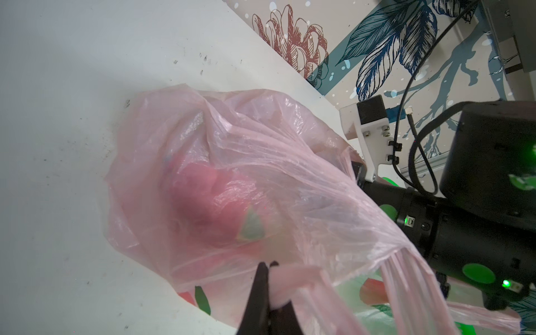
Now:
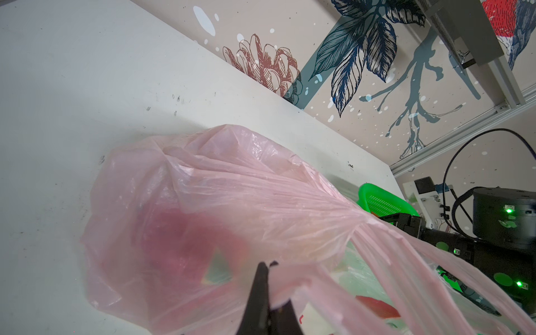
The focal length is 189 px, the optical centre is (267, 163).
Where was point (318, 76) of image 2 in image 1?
[346, 62]
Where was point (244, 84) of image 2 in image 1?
[271, 57]
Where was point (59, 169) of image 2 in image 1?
[84, 104]
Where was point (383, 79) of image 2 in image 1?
[414, 76]
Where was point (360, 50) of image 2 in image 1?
[396, 40]
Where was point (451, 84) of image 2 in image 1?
[483, 91]
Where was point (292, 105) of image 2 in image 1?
[315, 89]
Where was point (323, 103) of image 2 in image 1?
[346, 92]
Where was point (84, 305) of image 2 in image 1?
[103, 243]
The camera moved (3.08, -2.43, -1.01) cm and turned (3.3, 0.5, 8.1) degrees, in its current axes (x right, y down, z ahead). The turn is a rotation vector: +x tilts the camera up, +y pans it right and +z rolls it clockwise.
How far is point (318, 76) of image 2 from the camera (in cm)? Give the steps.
Same point in image 1: (346, 62)
Lens distortion: small, but non-square pixels can throw off triangulation
Depth ≈ 57.9 cm
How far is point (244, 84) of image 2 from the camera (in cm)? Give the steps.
Same point in image 1: (271, 57)
Lens distortion: small, but non-square pixels can throw off triangulation
Depth ≈ 51.3 cm
